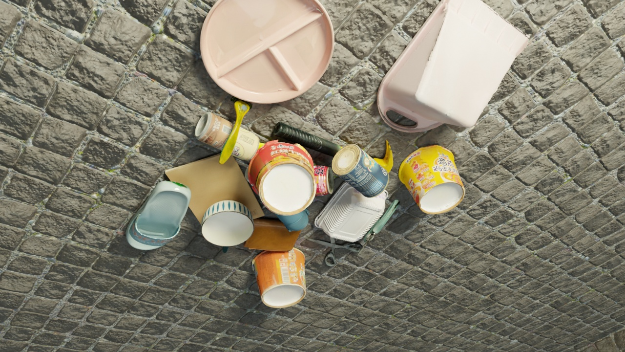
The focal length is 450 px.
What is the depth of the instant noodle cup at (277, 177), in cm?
88.0
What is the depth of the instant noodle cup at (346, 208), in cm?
111.7
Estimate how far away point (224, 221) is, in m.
0.975
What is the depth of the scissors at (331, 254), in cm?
123.8
